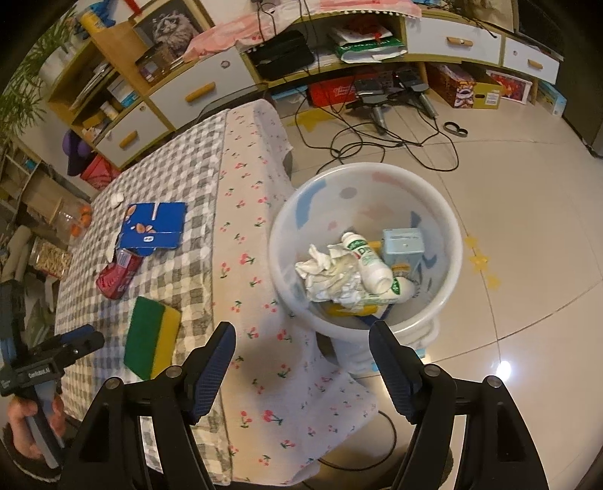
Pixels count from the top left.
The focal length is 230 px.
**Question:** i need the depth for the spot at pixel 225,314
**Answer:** 21.6 centimeters

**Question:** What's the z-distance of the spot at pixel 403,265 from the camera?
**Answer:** 27.2 centimeters

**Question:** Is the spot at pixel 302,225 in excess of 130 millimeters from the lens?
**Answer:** yes

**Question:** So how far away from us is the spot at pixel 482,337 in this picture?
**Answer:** 37.4 centimeters

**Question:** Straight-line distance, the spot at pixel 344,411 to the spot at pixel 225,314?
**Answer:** 17.9 centimeters

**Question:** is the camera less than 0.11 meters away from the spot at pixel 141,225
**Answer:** no

